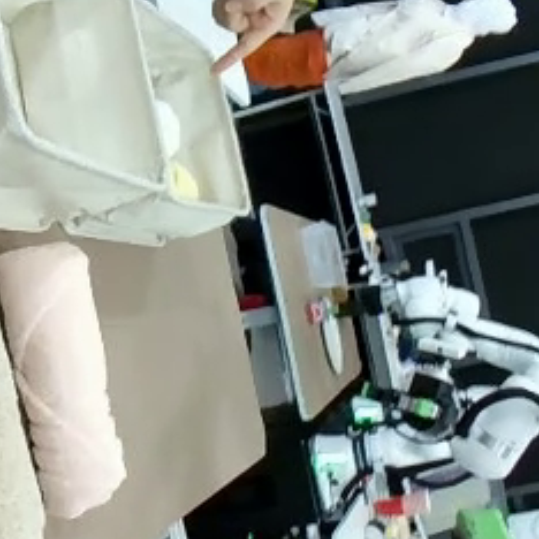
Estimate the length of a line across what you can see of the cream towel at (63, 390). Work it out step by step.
Physical size ≈ 20.6 cm
Edge pixels: (37, 248), (85, 509)
Size in pixels = √((85 − 37)² + (509 − 248)²) = 265 px
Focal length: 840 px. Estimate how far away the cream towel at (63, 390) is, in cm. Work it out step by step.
Depth = focal length × physical size ÷ size in pixels = 840 × 20.6 ÷ 265 = 65.3 cm
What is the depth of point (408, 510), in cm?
274.5
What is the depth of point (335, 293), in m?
2.78
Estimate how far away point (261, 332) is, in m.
2.26
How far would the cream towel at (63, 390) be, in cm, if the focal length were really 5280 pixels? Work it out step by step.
Depth = focal length × physical size ÷ size in pixels = 5280 × 20.6 ÷ 265 = 410.4 cm
